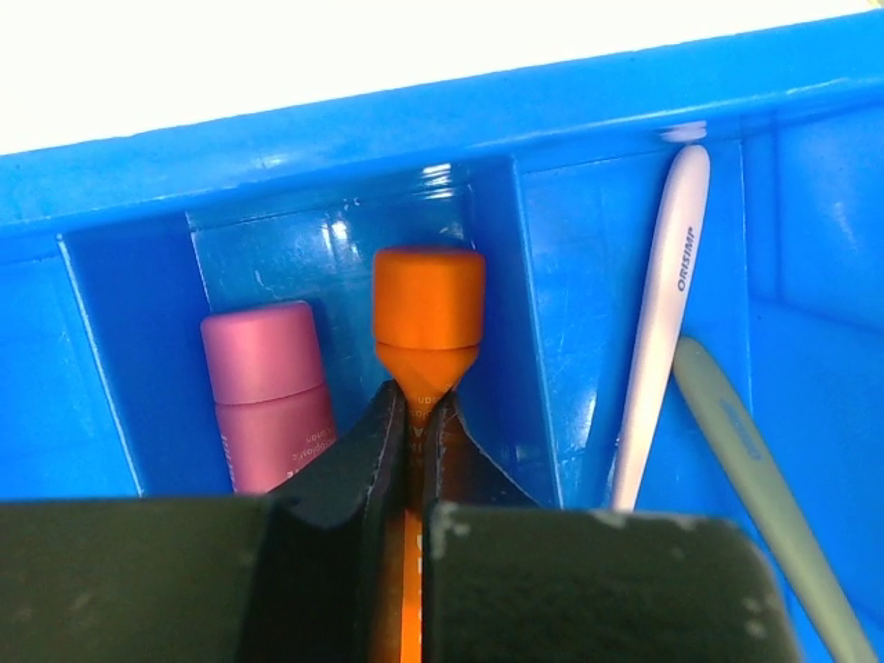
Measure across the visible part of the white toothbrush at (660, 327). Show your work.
Real span ~ 1.2 cm
Endpoints: (638, 323), (678, 332)
Span in the image = sqrt((678 - 638)**2 + (332 - 323)**2) = 41 px
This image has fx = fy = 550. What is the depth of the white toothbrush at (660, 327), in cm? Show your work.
Depth = focal length * real span / span in the image = 550 * 1.2 / 41 = 16.1 cm
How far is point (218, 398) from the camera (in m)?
0.140
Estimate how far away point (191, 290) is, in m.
0.151
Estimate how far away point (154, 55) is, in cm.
15.2
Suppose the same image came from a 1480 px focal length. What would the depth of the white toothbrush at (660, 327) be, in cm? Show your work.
Depth = focal length * real span / span in the image = 1480 * 1.2 / 41 = 43.3 cm
